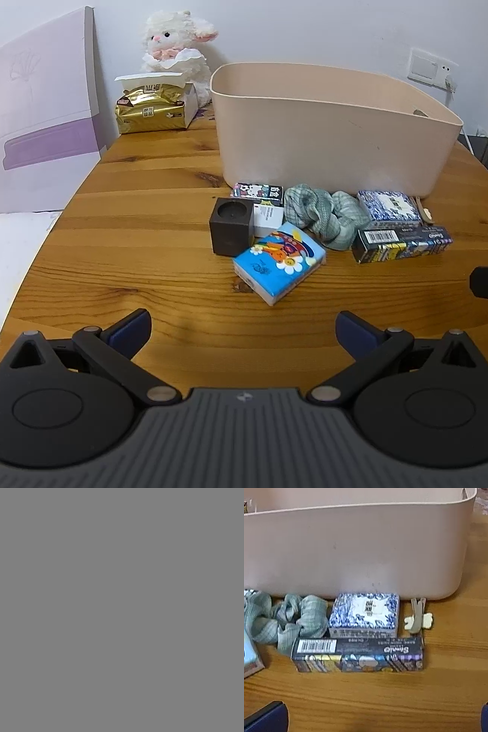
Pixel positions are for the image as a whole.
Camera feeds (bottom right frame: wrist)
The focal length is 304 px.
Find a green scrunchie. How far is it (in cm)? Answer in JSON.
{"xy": [288, 620], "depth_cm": 29.4}
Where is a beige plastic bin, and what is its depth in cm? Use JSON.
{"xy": [346, 537], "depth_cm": 25.5}
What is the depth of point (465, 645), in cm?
27.9
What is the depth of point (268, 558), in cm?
28.4
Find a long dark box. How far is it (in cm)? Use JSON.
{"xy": [358, 654], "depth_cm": 25.1}
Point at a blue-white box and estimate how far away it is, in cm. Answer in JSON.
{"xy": [364, 614], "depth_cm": 28.6}
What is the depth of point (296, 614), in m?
0.298
